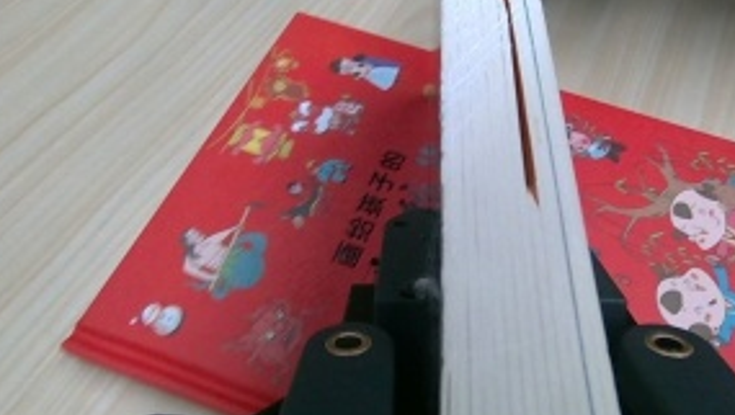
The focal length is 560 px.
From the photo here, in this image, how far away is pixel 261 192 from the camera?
220 mm

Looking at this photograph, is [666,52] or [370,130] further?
[666,52]

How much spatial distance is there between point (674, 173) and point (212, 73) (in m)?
0.210

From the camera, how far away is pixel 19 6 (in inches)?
11.60

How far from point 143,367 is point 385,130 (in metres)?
0.125

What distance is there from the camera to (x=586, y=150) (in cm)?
22.7

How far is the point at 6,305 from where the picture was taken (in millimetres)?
210

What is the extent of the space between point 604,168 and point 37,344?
22.0cm

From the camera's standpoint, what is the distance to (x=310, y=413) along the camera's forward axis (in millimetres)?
61

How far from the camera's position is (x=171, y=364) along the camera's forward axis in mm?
187

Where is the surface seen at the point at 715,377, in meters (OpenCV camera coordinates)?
(0.040, 0.020, 0.060)

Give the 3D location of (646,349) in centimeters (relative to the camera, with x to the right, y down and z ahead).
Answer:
(3.5, 1.8, 6.7)

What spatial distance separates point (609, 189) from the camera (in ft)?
0.712

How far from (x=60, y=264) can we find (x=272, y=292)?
82 millimetres

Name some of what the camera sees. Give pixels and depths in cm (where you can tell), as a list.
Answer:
- white book [509, 166]
- red book [266, 217]: 21.4 cm

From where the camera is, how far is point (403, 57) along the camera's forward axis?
25.8cm

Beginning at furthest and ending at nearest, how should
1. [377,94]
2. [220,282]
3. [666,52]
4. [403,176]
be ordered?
[666,52] > [377,94] > [403,176] > [220,282]
